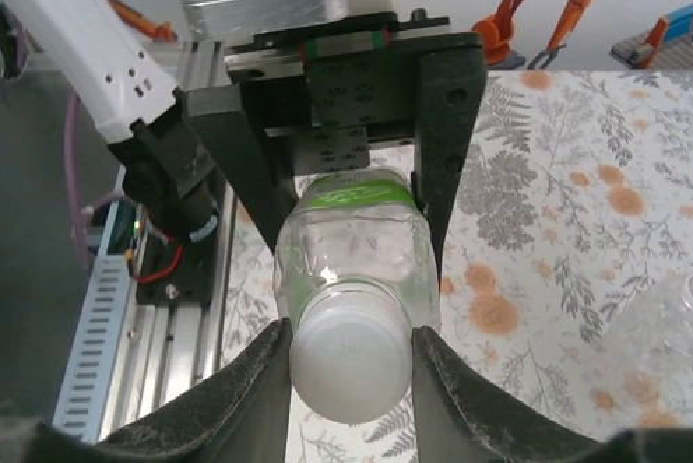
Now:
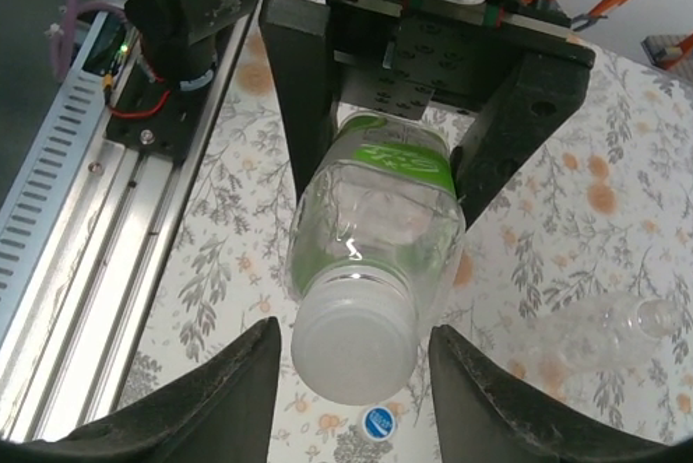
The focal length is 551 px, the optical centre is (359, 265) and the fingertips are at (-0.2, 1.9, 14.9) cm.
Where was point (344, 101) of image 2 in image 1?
[298, 175]
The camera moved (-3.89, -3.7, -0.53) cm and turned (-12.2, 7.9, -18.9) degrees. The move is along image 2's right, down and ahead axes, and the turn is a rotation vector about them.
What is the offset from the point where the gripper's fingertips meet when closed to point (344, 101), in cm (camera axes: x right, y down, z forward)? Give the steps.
Same point in image 1: (298, 175)
Lens distortion: small
With the camera's turn undone = (298, 175) rotated by (12.2, -7.9, 18.9) degrees = (270, 17)
Shift in y = 17 - 101 = -84 px
Pixels from centre = 17 - 265 = -248 px
Depth = (focal length · move down - pixels from centre · move ahead) / shift = (551 · (-3.7) - (-248) · (-0.53)) / (-84) = (-2038.7 - 131.44) / (-84) = -2170.14 / (-84) = 25.8 cm
Right of the camera = (x - centre x) · depth / focal length = (344 - 359) · 25.8 / 551 = -0.7 cm
Down from the camera = (y - centre y) · depth / focal length = (101 - 265) · 25.8 / 551 = -7.7 cm
From the fingertips = (right, down, depth) - fingertips = (-0.7, -7.7, 25.8) - (-0.2, 1.9, 14.9) = (-0.5, -9.6, 10.9) cm
Would the fingertips close on that exact spot? no
